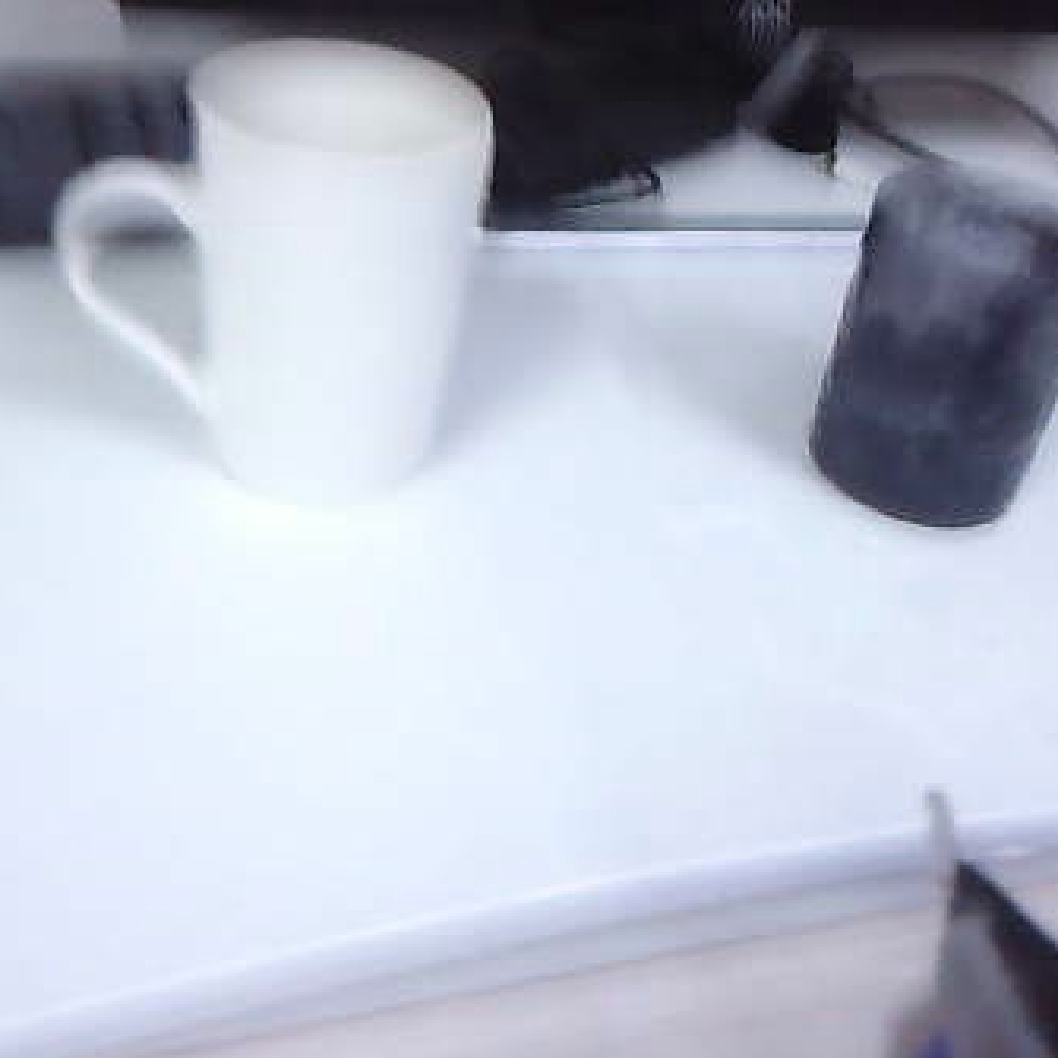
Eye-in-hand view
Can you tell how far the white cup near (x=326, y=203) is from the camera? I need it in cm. 38
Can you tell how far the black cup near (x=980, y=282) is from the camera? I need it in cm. 43
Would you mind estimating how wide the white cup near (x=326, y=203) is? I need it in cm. 12
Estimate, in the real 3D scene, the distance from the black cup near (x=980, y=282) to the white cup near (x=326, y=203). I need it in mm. 197
